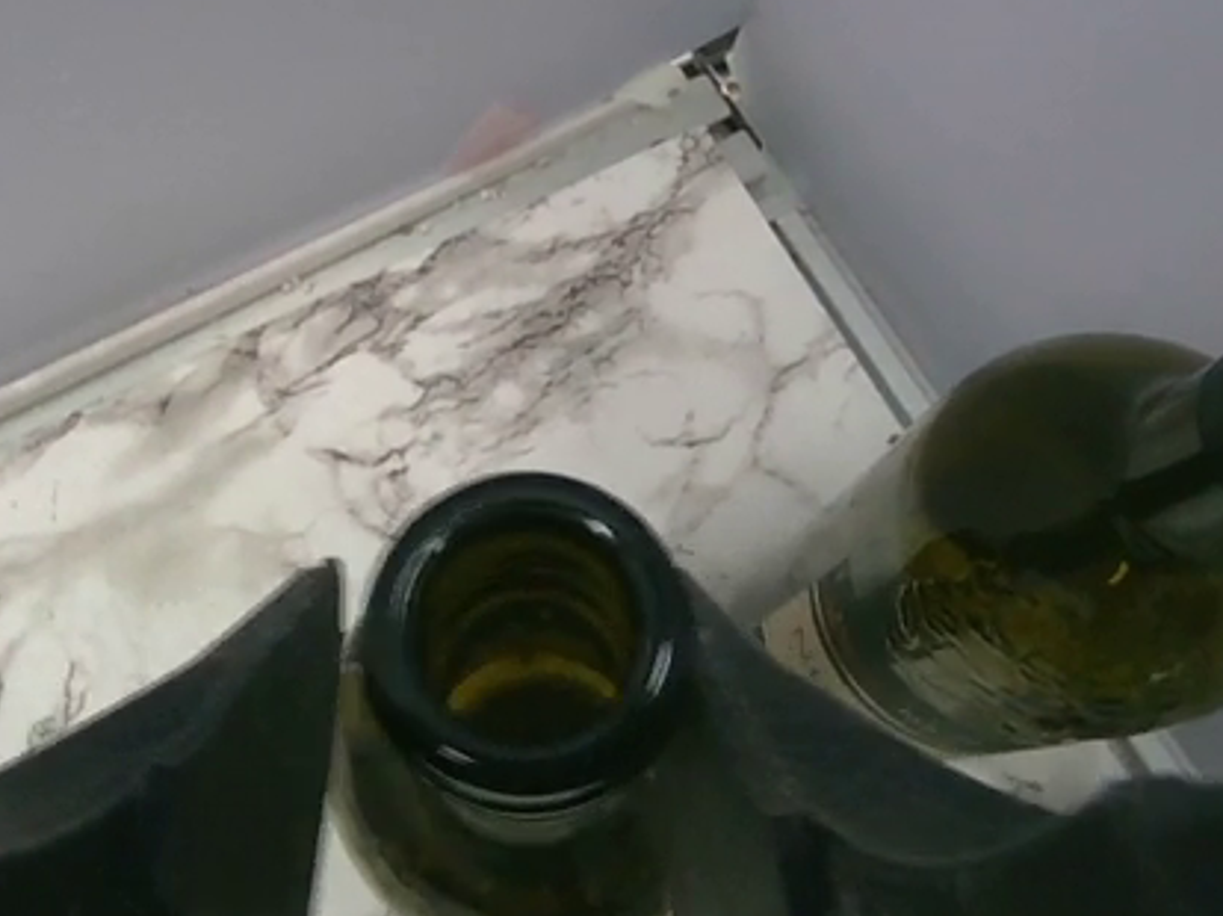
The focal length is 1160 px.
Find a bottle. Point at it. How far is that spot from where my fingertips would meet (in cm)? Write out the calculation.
Where the fingertips would meet: pixel (492, 598), depth ≈ 14.9 cm
Bottle: pixel (1082, 554), depth ≈ 18.7 cm
Ahead = object depth - fingertip depth = 18.7 - 14.9 = 3.8 cm
Right of the fingertips ≈ 9.4 cm
Down from the fingertips ≈ -0.2 cm
Total distance = √(ahead² + right² + down²) = √(3.8² + 9.4² + (-0.2)²) = 10.1 cm
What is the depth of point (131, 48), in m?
0.311
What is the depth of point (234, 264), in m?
0.422
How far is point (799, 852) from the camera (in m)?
0.061
